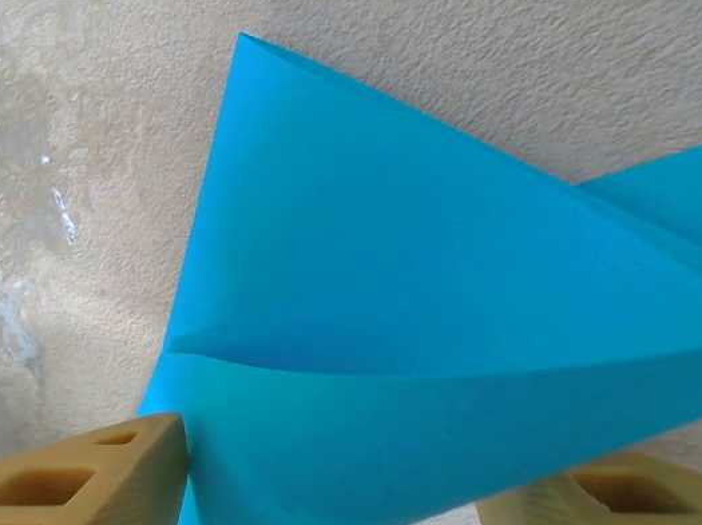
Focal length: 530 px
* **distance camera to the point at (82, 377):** 12.6 centimetres
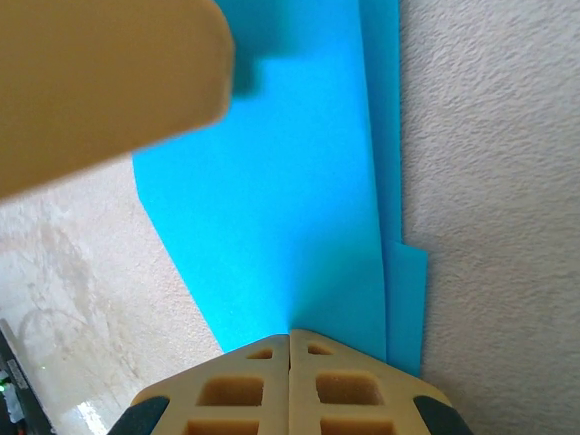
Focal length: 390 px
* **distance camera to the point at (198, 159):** 10.0 centimetres
